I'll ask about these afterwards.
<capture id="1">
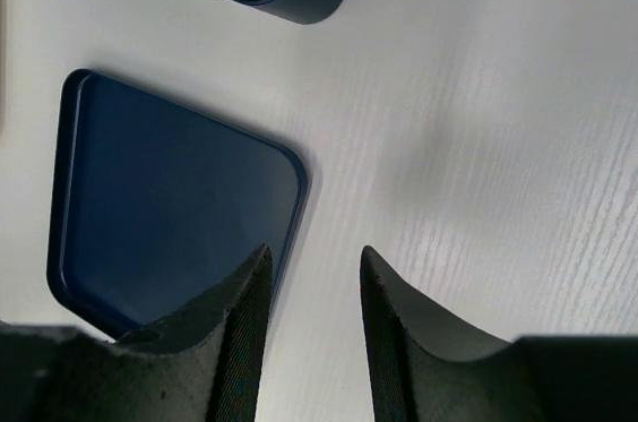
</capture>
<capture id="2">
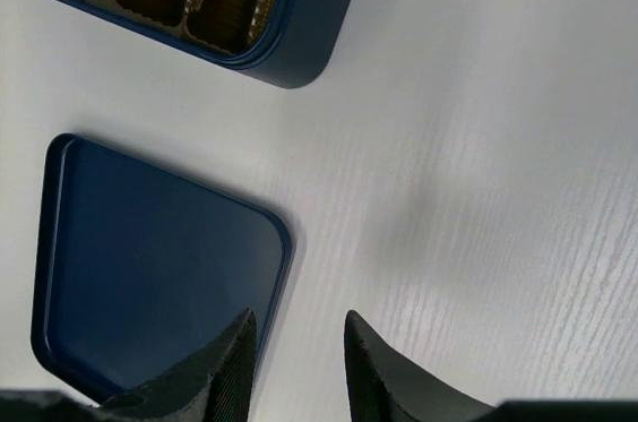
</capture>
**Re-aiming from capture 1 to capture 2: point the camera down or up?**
Up.

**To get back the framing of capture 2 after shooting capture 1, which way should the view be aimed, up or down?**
Up.

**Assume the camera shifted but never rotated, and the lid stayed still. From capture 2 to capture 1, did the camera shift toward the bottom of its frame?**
Yes.

